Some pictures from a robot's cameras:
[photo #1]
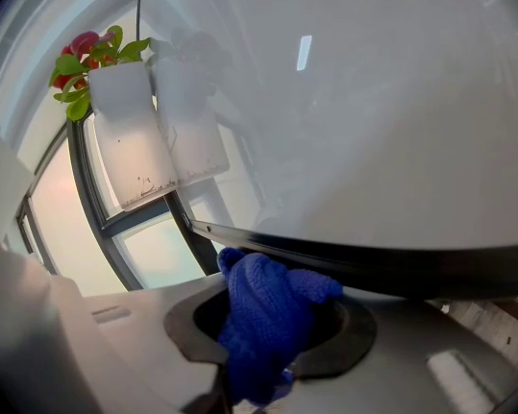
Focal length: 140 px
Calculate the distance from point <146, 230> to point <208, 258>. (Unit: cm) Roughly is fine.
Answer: 80
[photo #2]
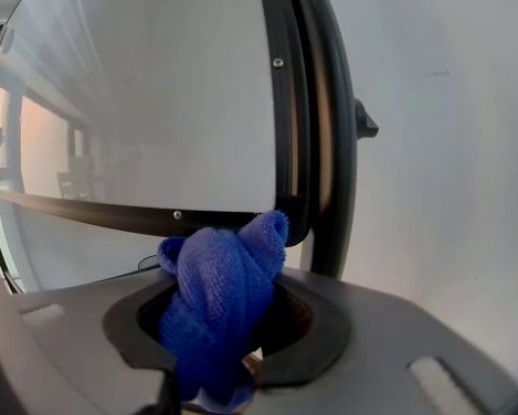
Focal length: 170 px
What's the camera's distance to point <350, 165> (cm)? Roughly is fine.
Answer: 8
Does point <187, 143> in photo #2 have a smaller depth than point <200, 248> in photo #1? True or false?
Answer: true
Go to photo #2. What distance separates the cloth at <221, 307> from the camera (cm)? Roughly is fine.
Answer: 6
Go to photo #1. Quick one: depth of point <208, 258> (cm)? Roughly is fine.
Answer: 26
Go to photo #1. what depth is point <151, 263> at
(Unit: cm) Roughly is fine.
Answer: 85
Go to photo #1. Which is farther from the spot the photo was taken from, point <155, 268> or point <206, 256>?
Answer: point <155, 268>
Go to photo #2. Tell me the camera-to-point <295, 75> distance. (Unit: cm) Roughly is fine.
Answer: 7
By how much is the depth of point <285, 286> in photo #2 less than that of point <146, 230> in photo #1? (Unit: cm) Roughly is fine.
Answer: 70
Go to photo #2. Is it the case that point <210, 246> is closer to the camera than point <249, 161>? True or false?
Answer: true
